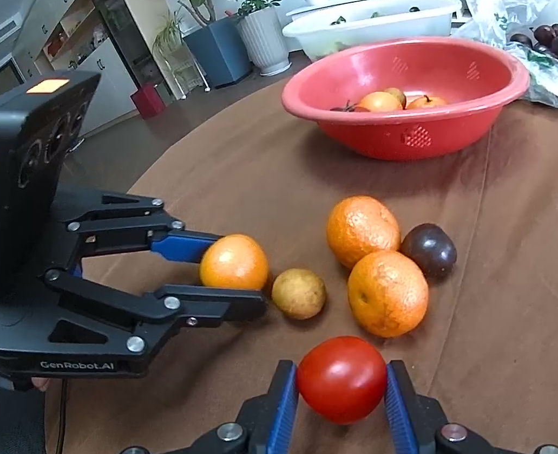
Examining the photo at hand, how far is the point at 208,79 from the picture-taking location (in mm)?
2522

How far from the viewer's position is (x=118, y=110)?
3.421m

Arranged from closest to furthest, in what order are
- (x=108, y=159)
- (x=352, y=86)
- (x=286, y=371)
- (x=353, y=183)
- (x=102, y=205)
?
(x=286, y=371) → (x=102, y=205) → (x=353, y=183) → (x=352, y=86) → (x=108, y=159)

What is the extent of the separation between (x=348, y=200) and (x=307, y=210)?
6.5 centimetres

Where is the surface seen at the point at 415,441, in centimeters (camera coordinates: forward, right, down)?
(6.1, 3.1, 5.0)

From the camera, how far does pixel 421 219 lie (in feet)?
0.604

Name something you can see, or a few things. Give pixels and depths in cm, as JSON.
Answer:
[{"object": "red bowl", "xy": [447, 138], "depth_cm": 19.1}, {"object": "white basin", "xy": [377, 21], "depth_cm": 28.2}, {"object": "red tomato", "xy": [342, 378], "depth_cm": 9.7}]

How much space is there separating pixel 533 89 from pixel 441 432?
29.5 cm

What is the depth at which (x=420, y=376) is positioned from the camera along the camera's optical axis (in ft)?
0.398

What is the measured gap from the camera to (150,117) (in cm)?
289.8

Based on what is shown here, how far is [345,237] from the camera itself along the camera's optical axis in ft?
0.514

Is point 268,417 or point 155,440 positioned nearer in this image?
point 268,417

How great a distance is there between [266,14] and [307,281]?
2.312 meters

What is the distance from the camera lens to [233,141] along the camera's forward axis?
14.53 inches

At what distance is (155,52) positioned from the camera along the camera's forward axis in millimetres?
2536

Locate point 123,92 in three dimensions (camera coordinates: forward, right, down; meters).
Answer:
(3.183, -1.752, -1.522)

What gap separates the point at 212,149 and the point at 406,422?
356 millimetres

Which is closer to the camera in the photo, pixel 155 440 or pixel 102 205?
pixel 155 440
